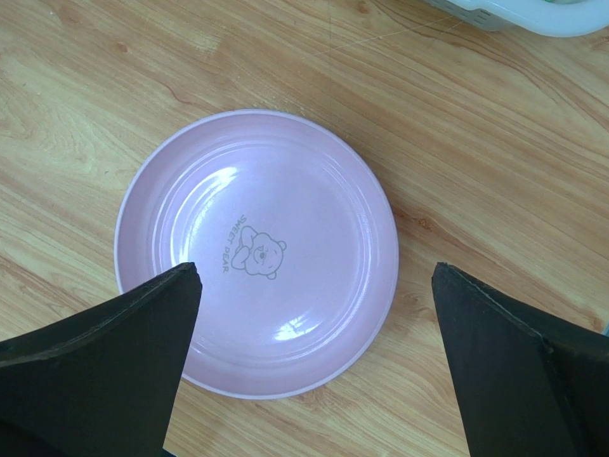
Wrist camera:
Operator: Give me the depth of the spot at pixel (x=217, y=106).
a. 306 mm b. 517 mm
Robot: a
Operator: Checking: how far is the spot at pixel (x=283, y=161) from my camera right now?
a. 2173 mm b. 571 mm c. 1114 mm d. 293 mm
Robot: d
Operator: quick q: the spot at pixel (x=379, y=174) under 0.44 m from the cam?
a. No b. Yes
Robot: b
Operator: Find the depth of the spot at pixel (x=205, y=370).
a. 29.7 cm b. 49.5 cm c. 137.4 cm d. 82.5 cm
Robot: a
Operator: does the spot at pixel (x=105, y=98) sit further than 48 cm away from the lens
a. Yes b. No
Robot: b
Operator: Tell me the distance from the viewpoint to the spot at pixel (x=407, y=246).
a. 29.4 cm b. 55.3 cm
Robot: a
